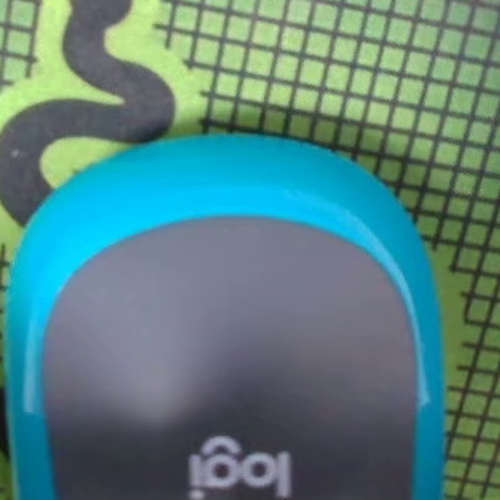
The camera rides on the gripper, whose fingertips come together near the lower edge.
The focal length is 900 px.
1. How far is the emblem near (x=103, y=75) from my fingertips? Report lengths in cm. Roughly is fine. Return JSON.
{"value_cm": 6}
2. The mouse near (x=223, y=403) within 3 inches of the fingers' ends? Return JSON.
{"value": true}
